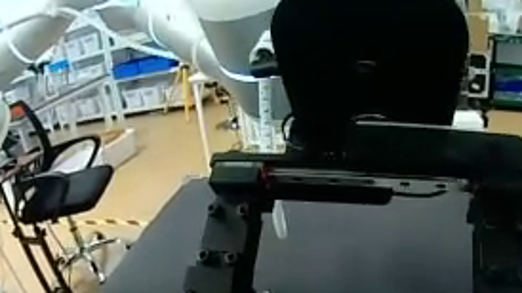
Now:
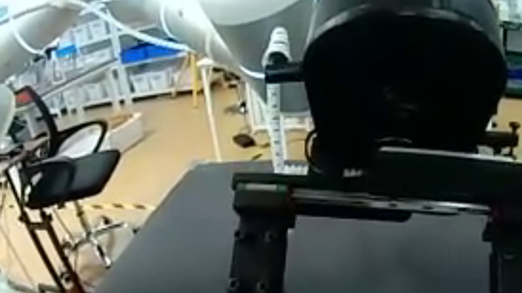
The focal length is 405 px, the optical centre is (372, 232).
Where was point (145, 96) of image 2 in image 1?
[137, 111]
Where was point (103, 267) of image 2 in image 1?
[97, 282]
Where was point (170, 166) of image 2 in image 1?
[163, 182]
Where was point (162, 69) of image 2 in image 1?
[154, 84]
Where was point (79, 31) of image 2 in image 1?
[71, 46]
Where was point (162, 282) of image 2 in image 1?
out of view
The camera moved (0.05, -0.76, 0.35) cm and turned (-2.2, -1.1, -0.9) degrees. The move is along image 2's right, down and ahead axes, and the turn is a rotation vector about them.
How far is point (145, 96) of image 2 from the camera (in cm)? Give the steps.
In image 1: (137, 111)
Lens distortion: too large to triangulate
Estimated depth ≈ 394.0 cm
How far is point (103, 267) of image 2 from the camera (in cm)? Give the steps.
In image 1: (97, 282)
Lens distortion: too large to triangulate
Estimated depth ≈ 164.1 cm
